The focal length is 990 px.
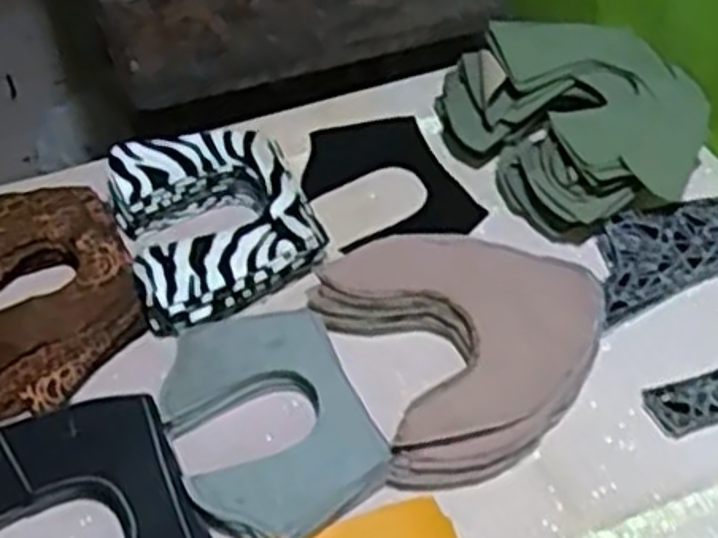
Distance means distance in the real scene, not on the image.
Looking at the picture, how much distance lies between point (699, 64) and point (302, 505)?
1.562 feet

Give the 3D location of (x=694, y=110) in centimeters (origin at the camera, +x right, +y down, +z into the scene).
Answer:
(25.6, -12.2, 75.2)

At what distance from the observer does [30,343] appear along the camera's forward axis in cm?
65.5

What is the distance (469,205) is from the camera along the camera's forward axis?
30.36 inches

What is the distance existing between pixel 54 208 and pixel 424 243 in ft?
0.897

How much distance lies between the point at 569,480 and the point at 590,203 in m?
0.200

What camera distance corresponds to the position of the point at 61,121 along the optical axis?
5.799ft

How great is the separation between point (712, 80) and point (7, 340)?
22.23 inches

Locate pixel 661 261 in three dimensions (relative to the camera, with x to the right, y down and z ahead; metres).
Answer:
(0.214, -0.007, 0.713)

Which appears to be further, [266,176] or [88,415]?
[266,176]

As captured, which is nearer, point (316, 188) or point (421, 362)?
point (421, 362)

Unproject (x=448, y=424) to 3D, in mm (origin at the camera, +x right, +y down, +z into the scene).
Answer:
(53, 90, 603)

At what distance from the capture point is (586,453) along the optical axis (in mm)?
631

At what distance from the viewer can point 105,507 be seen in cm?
61.5

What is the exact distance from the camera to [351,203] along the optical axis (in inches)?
30.45

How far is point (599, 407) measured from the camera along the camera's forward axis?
652mm

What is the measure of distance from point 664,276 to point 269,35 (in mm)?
436

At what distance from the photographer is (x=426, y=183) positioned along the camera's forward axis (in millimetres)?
784

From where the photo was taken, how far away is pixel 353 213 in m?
0.765

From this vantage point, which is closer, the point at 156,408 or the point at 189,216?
the point at 156,408

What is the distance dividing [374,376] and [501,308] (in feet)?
0.318
